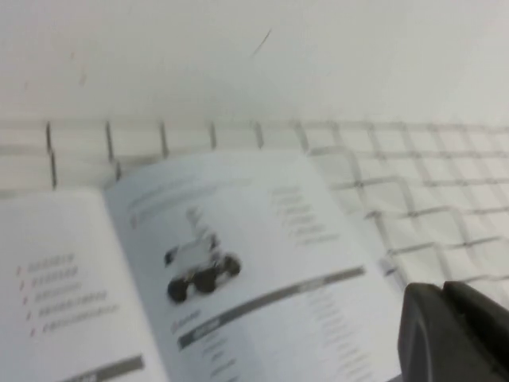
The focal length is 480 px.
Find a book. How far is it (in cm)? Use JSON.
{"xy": [212, 267], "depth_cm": 38.2}
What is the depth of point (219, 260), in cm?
38.7
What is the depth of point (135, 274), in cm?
37.1
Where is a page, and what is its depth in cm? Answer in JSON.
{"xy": [258, 288], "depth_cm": 38.2}
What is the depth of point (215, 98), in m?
0.475
